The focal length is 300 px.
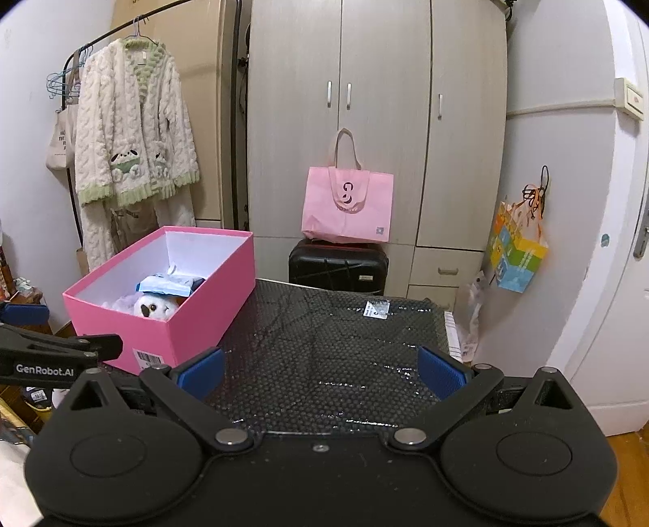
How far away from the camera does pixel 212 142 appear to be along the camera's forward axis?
1.160m

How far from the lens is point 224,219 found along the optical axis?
4.403 feet

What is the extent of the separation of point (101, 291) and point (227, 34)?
1.251 m

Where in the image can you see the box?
(174,308)

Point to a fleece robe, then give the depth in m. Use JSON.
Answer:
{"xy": [130, 142], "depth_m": 0.809}

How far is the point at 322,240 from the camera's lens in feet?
3.655

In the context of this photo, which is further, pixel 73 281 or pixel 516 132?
pixel 73 281

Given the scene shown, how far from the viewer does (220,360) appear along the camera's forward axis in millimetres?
115

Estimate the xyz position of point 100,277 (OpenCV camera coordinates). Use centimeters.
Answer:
(-34.4, -0.7, 38.5)

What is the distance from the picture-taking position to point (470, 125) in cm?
97.0

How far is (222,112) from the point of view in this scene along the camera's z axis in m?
1.123

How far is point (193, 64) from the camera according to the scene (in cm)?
99.0

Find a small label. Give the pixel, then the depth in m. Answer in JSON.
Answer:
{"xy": [377, 310], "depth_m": 0.512}

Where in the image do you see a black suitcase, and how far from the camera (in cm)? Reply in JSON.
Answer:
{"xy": [338, 265], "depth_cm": 103.8}

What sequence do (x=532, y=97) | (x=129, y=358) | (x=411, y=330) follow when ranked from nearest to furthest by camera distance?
1. (x=129, y=358)
2. (x=411, y=330)
3. (x=532, y=97)

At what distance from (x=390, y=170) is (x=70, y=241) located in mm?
1581

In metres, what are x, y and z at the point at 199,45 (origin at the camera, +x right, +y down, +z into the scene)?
(-0.527, -1.038, 0.947)

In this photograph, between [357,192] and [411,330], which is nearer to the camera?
[411,330]

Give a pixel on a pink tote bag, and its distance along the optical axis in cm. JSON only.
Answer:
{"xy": [349, 206], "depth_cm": 104.4}

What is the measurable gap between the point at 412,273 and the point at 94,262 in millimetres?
1280

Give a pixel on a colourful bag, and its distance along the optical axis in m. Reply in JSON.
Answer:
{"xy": [517, 251], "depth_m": 0.771}

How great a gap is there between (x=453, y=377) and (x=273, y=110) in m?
1.155

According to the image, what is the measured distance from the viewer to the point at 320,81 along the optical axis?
94.4cm
